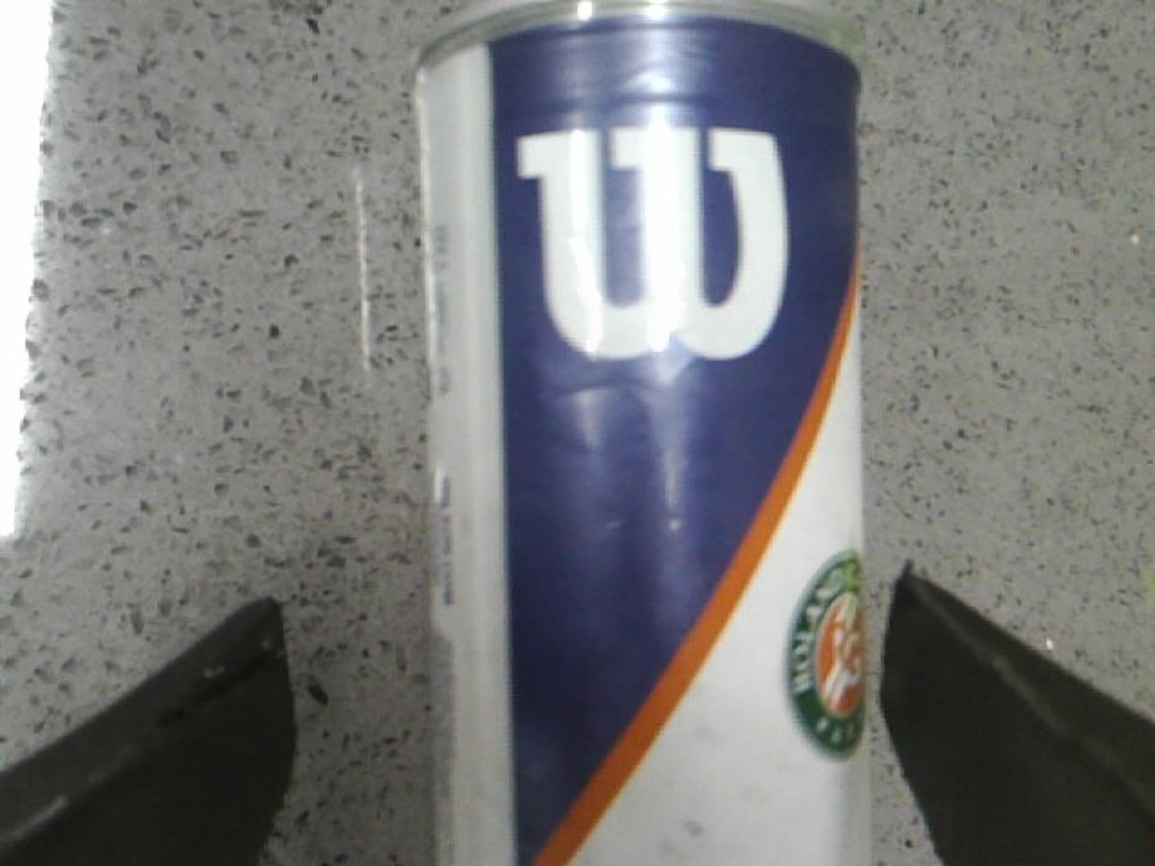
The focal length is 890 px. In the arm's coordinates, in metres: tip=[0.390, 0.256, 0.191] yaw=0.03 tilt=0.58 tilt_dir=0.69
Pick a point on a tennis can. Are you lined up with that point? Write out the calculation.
Tennis can: pixel (639, 166)
Spot straight below the gripper: (594, 656)
Gap right in the image ≈ -0.009 m (measured in the arm's xy plane; from this camera angle, the point appears right of the landing spot)
Gap up in the image ≈ 0.055 m
Image right, in the arm's axes = (cos(yaw), sin(yaw)) = (cos(0.03), sin(0.03)) = (1.000, 0.030)
Image up, in the arm's axes = (-sin(yaw), cos(yaw)) = (-0.030, 1.000)
Move = gap right × image right + gap up × image up = -0.009 × (1.000, 0.030) + 0.055 × (-0.030, 1.000) = (-0.011, 0.055) m
Goal = tip + move = (0.390, 0.256) + (-0.011, 0.055) = (0.379, 0.311) m
Length of the move = √((-0.011)² + 0.055²) = 0.056 m
Lined up (within 0.02 m)? 0.056 ≥ 0.02, so no
